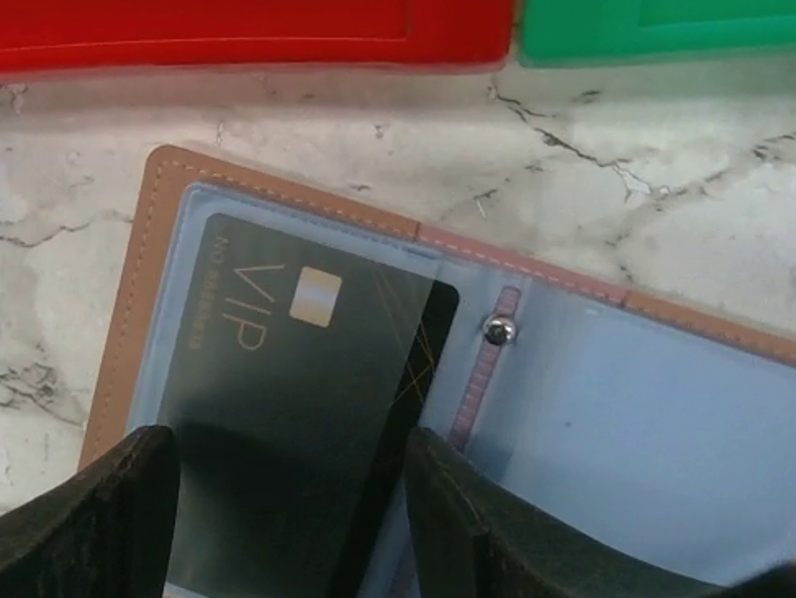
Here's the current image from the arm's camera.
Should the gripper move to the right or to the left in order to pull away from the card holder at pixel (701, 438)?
Left
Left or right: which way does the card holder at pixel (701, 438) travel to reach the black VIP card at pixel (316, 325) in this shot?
Left
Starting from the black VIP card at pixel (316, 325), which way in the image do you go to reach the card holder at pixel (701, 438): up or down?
Down
